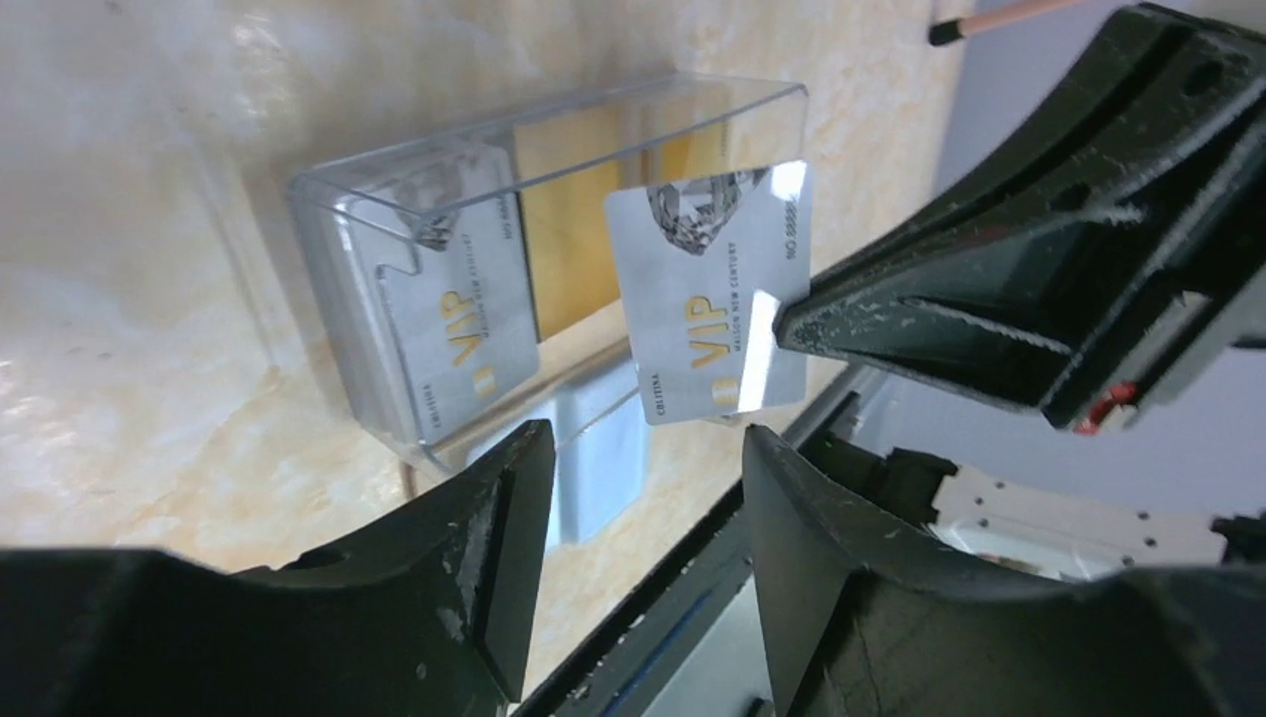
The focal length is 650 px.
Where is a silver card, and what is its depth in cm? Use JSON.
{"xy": [445, 260], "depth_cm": 19.7}
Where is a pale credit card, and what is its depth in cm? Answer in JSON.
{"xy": [709, 235], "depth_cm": 17.1}
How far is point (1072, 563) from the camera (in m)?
0.474
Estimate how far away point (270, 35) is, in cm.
16.4
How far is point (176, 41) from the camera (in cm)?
14.9
